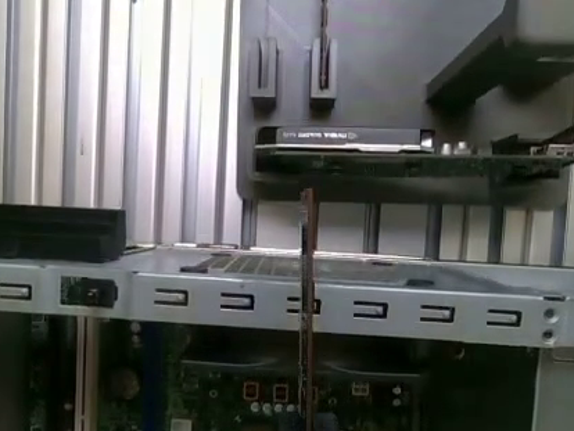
camera range to the surface at <21, 384> (cm) = 33.2
the surface at <132, 239> observed depth (cm) = 34.9
the surface at <94, 244> distance from lens (cm) = 20.0
Distance (the surface at <375, 203>, the surface at <94, 244>) (cm) = 19.9
depth to the surface at <308, 81> (cm) = 34.5
the surface at <45, 185> depth from viewpoint (cm) = 34.7
